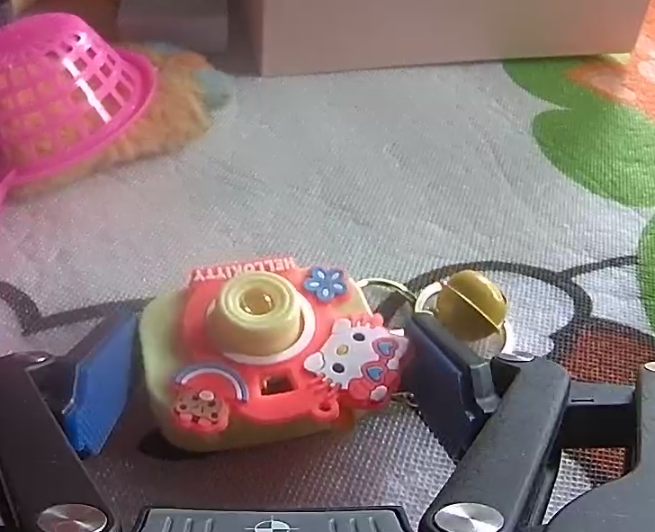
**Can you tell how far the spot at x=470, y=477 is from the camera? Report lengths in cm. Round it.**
The spot at x=470, y=477 sits about 8 cm away.

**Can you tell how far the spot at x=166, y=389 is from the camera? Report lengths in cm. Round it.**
The spot at x=166, y=389 sits about 13 cm away.

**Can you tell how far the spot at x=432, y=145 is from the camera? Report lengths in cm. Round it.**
The spot at x=432, y=145 sits about 24 cm away.

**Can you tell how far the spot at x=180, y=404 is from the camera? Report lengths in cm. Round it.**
The spot at x=180, y=404 sits about 13 cm away.

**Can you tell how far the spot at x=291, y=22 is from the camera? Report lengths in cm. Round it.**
The spot at x=291, y=22 sits about 25 cm away.

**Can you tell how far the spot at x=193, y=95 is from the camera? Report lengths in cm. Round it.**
The spot at x=193, y=95 sits about 22 cm away.

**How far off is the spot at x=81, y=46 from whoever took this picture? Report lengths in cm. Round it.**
Roughly 19 cm.

